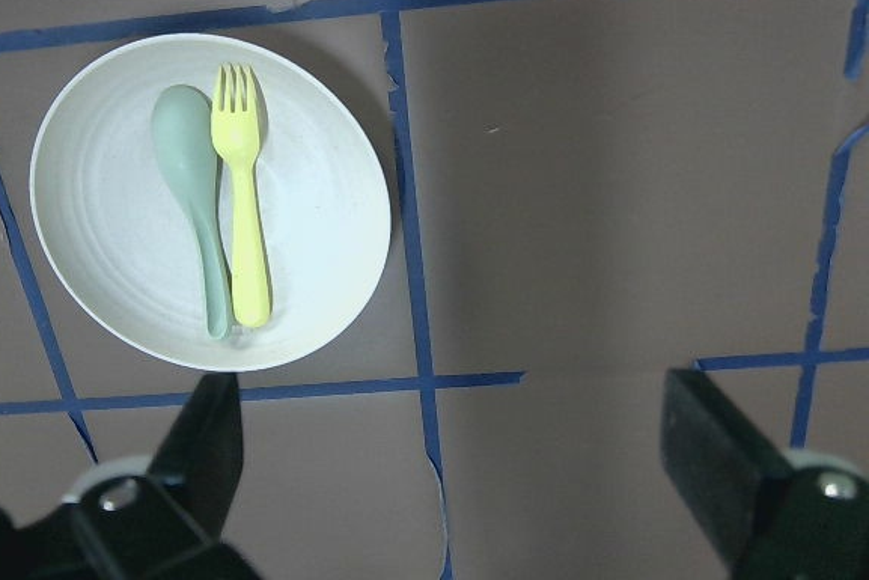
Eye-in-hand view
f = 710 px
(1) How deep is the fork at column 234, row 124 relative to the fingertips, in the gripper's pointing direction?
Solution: 8.9 inches from the fingertips.
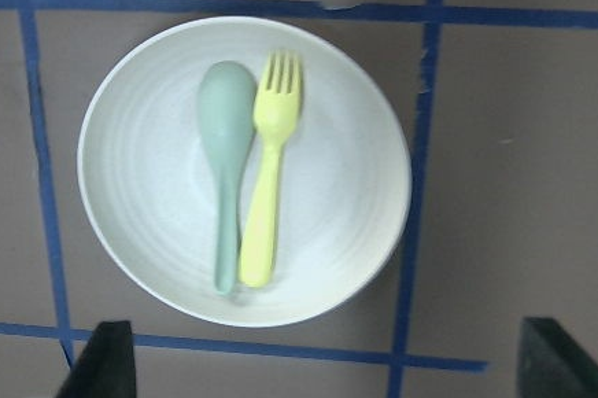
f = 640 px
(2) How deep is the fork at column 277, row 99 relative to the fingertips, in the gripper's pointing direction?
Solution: 8.9 inches from the fingertips.
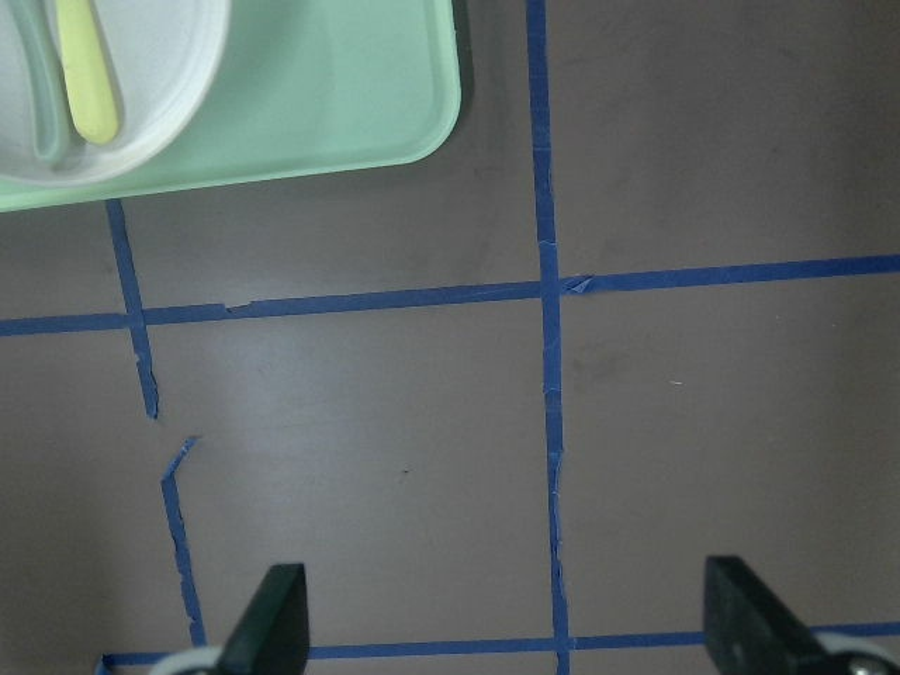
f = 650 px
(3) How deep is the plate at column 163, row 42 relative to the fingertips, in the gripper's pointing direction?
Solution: 8.0 inches from the fingertips.
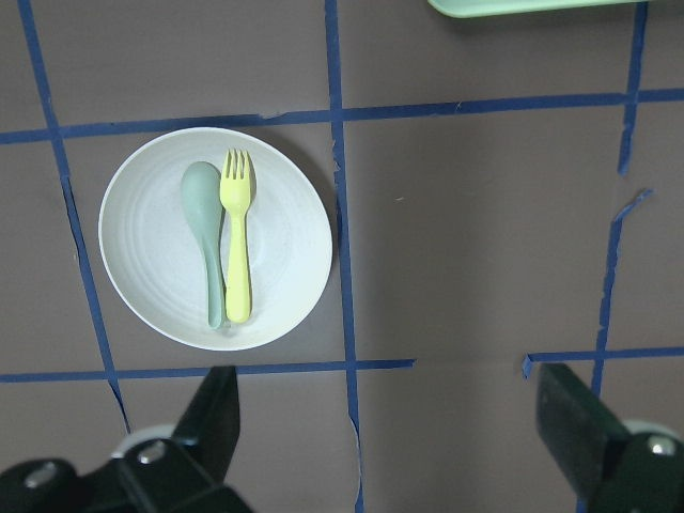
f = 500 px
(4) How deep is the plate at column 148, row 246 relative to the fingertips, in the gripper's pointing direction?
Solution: 11.3 inches from the fingertips.
